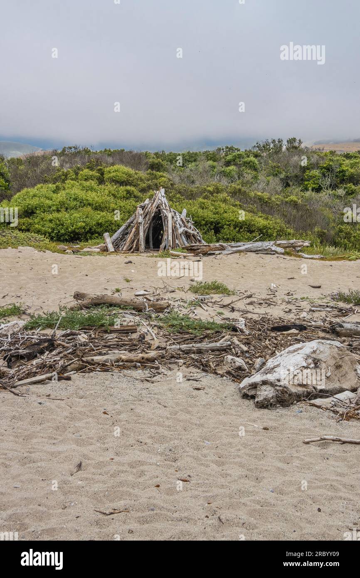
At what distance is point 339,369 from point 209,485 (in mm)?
2548

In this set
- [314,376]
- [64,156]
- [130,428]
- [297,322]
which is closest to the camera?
[130,428]

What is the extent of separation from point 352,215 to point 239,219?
6.87 meters

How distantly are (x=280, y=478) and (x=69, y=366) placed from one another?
3171 mm

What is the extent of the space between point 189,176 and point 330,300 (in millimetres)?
21669

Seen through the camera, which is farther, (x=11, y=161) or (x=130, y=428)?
(x=11, y=161)

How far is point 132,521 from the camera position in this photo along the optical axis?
2598 mm

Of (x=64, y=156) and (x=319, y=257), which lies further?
(x=64, y=156)

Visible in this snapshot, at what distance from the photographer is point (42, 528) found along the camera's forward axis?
8.13 feet

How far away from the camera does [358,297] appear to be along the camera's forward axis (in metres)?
9.25

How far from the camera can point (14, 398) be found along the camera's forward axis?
14.8 ft

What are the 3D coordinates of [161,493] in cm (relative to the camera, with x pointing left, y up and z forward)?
(13, -147, 293)

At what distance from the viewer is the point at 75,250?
15.4 meters

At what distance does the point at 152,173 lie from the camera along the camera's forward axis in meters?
26.2

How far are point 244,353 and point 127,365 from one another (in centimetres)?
170

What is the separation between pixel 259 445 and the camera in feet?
12.1

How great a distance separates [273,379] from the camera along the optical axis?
4.65m

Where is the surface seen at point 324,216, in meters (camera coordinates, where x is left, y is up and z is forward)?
(-7.22, 3.63, 20.38)

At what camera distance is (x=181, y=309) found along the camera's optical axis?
7.96 meters

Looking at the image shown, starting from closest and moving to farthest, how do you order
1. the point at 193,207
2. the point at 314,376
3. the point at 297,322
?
1. the point at 314,376
2. the point at 297,322
3. the point at 193,207

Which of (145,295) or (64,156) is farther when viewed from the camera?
(64,156)

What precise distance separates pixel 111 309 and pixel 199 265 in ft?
20.0

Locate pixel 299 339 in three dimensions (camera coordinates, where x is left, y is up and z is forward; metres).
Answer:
(-1.86, -0.79, 6.38)
